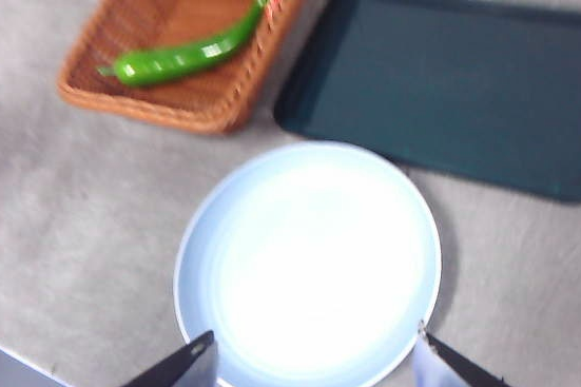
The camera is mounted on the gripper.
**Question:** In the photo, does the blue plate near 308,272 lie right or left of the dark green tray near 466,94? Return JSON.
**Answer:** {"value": "left"}

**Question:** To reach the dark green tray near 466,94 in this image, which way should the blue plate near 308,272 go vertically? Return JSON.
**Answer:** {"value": "up"}

